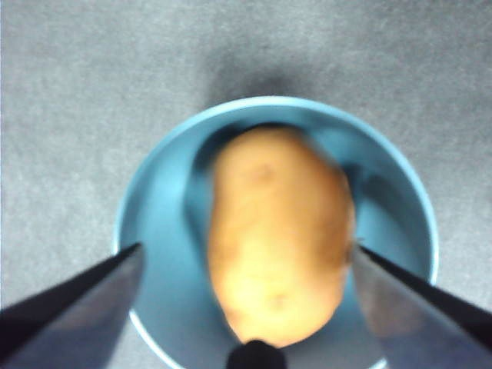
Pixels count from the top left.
TCP lateral offset to the blue bowl at (x=165, y=223) - Left 0.039 m.
pixel of the potato - (x=278, y=242)
